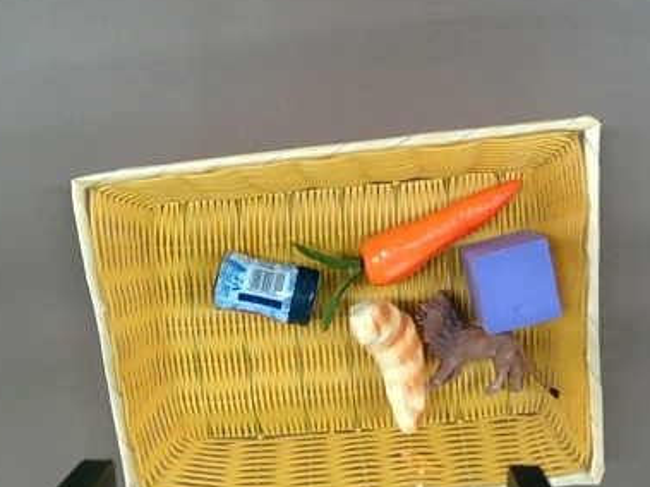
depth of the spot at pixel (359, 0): 0.52 m
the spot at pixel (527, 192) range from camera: 0.53 m
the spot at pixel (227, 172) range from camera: 0.49 m
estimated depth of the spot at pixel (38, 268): 0.58 m
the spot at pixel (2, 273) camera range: 0.58 m
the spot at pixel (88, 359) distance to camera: 0.59 m
